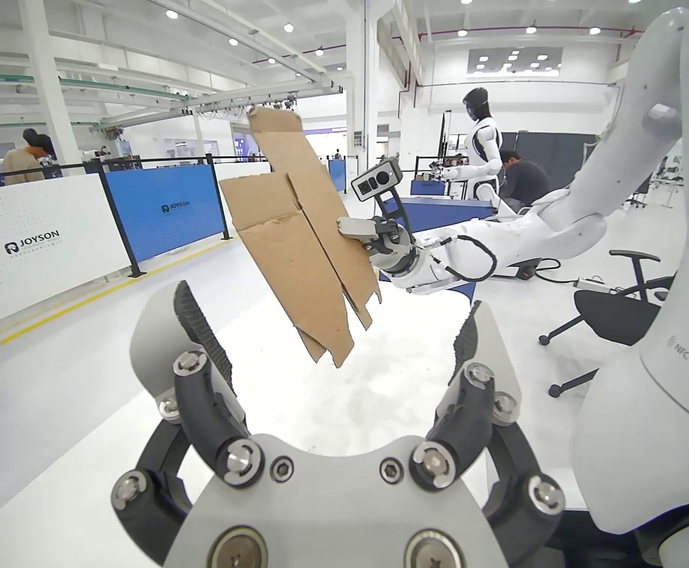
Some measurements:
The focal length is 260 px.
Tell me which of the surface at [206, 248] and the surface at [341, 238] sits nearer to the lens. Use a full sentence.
Depth-wise, of the surface at [206, 248] and the surface at [341, 238], the nearer is the surface at [341, 238].
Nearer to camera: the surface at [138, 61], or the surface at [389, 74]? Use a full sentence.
Between the surface at [138, 61] and the surface at [389, 74], the lens is nearest to the surface at [138, 61].
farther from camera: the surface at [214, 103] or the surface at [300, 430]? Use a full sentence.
Of the surface at [214, 103] and the surface at [300, 430], the one with the larger depth is the surface at [214, 103].
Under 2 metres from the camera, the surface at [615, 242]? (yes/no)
No.
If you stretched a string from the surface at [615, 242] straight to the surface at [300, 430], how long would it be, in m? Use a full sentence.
Measured in 3D, the distance from the surface at [615, 242] to the surface at [300, 430] is 4.87 metres.
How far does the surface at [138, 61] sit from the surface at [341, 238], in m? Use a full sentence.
The 3D distance between the surface at [341, 238] and the surface at [138, 61] comes to 6.90 metres.
